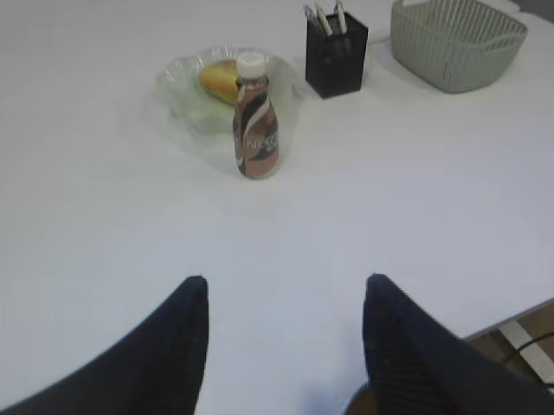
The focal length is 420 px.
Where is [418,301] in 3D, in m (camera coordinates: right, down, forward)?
(0.142, 0.109, 0.433)

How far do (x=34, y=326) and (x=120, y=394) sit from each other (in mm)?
425

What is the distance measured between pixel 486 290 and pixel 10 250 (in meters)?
0.520

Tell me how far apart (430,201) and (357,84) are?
0.266 metres

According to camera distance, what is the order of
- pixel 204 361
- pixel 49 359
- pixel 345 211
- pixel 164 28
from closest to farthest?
pixel 204 361
pixel 49 359
pixel 345 211
pixel 164 28

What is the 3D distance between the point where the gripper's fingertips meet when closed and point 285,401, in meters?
0.285

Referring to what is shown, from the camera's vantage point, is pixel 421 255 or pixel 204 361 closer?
pixel 204 361

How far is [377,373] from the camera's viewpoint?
0.349ft

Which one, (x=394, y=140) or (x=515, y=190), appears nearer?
(x=515, y=190)

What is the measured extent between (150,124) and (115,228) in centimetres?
21.2

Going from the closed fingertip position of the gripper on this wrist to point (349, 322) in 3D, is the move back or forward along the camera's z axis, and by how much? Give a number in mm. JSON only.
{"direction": "forward", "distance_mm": 297}

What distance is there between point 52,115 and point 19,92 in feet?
0.348

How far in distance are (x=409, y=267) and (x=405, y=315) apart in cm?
38.8

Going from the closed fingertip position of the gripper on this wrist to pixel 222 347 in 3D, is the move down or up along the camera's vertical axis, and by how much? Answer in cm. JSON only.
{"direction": "down", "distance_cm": 11.3}

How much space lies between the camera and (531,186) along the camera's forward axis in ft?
1.798

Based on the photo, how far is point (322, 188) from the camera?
0.551 m

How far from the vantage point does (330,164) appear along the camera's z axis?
58.3 cm

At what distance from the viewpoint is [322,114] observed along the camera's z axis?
2.200ft

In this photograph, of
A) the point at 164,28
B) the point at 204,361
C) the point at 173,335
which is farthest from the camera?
the point at 164,28

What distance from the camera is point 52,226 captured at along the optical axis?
1.676 feet

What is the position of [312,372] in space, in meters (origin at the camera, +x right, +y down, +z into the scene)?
(0.031, 0.160, 0.383)

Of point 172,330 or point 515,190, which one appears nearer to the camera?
point 172,330

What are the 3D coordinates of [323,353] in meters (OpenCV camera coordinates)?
(0.042, 0.147, 0.395)

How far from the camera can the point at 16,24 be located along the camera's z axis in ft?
3.018

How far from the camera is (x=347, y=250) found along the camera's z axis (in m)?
0.479

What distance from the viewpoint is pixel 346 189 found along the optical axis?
0.549 metres

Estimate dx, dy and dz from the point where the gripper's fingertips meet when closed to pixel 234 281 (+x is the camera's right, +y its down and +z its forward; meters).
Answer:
(-0.049, 0.061, 0.331)
